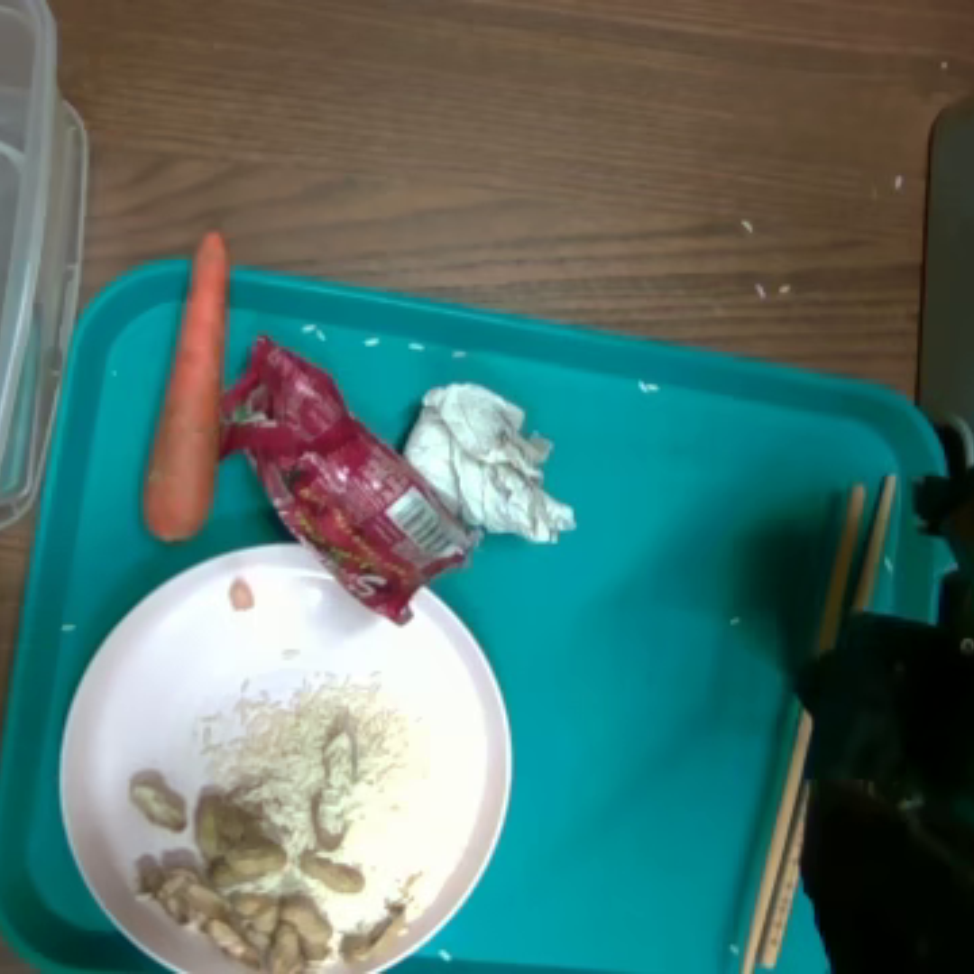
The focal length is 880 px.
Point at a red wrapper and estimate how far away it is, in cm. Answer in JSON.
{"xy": [361, 509], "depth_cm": 37.2}
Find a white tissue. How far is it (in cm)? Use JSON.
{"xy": [469, 450], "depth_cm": 36.4}
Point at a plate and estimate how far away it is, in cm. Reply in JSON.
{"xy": [190, 653], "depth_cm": 37.5}
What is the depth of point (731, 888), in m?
0.408
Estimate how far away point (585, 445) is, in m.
0.410
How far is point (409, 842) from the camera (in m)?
0.378
